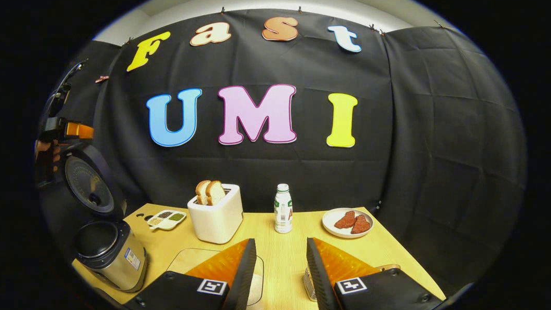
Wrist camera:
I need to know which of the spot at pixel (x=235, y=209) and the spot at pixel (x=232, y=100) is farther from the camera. the spot at pixel (x=232, y=100)
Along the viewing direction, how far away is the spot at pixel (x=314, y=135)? approximately 31.1 inches
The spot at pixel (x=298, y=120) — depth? approximately 30.4 inches
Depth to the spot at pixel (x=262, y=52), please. approximately 28.2 inches
